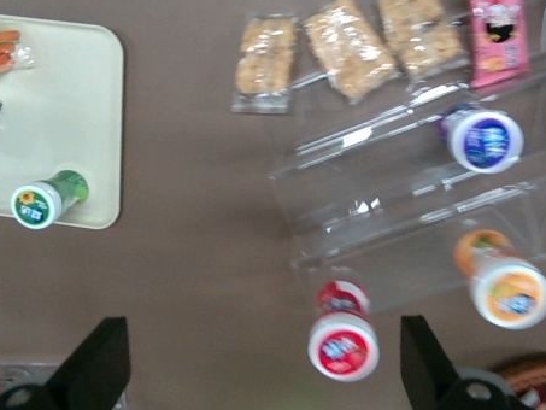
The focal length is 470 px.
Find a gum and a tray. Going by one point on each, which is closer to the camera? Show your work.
Gum: pixel (47, 200), depth ≈ 53.6 cm
Tray: pixel (65, 88), depth ≈ 59.2 cm
Depths: 53.6 < 59.2
Closer: gum
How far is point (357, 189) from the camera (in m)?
0.593
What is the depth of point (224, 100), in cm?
58.2
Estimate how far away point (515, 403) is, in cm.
9.7
